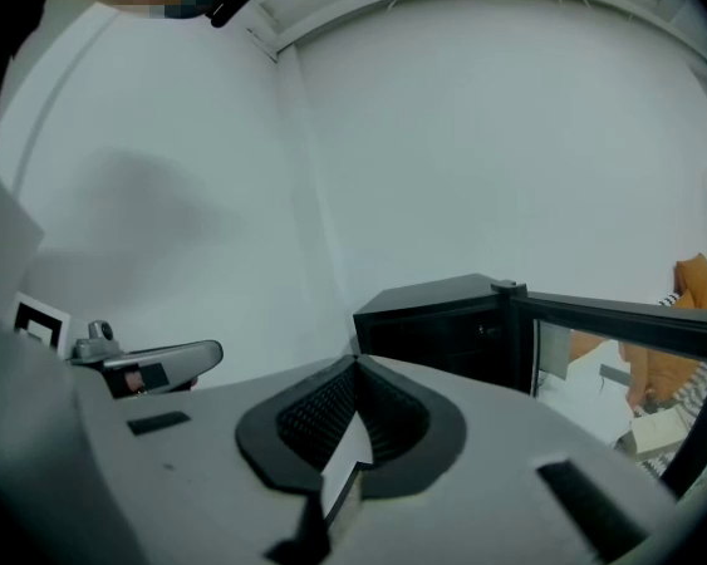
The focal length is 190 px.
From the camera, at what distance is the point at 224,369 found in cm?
46.2

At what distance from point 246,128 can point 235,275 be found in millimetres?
691

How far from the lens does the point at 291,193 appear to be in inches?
33.70

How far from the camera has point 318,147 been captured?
0.814m

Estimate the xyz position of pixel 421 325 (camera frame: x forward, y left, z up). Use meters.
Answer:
(0.445, -0.164, -0.107)

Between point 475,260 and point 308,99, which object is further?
point 308,99

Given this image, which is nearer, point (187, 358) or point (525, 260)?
point (187, 358)

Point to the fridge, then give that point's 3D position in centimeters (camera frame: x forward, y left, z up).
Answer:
(441, 324), at (42.9, -21.0, -10.3)

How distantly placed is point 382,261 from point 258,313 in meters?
0.511

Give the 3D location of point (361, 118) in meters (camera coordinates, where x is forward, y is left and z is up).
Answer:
(0.729, -0.036, 0.791)

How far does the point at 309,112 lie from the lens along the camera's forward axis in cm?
81.2

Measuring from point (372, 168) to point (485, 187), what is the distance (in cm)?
47.7

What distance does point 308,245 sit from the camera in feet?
2.767

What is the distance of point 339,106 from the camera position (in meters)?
0.756

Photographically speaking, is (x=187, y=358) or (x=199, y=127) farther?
(x=199, y=127)

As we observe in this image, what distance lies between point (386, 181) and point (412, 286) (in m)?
0.454

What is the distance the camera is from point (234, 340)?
0.516 meters

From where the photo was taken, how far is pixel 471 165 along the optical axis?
598 mm
